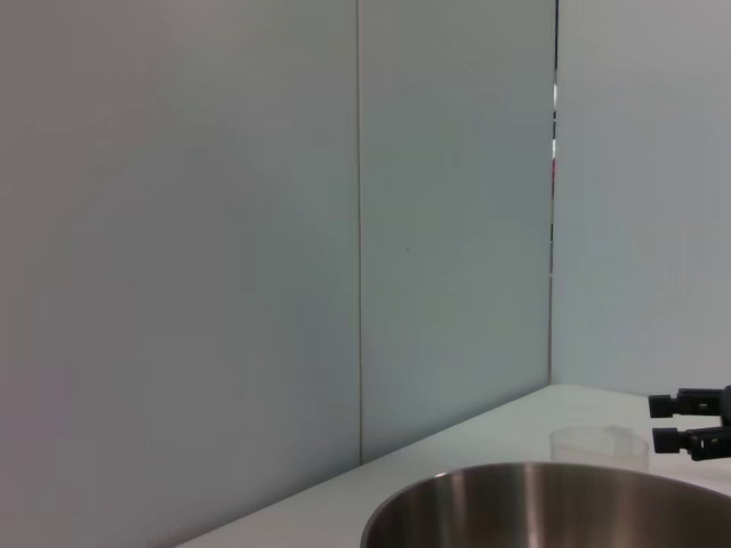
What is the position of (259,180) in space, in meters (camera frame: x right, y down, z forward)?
(-0.082, -0.080, 0.580)

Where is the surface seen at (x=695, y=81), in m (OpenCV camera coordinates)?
(0.399, -0.232, 0.832)

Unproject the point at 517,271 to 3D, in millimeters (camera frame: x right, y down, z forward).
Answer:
(209, -8, 910)

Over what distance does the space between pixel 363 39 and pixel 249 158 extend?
181mm

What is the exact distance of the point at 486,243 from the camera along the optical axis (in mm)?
848

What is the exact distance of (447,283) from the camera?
2.602ft

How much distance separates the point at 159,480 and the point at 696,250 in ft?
2.207

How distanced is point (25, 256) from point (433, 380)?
1.550 feet

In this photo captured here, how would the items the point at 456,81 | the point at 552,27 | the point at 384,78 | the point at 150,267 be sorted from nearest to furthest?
1. the point at 150,267
2. the point at 384,78
3. the point at 456,81
4. the point at 552,27

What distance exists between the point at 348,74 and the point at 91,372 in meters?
0.350

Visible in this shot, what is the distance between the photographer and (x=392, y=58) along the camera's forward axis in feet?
2.269

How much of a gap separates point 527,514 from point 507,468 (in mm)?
29

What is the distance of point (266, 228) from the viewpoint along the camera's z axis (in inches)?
23.22

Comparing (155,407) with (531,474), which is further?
(155,407)

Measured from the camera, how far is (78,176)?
0.467m

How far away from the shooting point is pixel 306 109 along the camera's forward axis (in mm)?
613

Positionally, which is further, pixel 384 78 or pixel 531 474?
pixel 384 78

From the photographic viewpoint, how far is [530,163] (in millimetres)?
910

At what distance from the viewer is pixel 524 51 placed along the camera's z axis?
875 millimetres

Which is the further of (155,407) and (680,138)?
(680,138)

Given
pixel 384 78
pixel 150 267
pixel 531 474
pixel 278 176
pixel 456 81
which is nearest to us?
pixel 531 474

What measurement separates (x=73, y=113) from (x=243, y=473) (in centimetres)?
31.8

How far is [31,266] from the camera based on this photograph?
44.9 cm
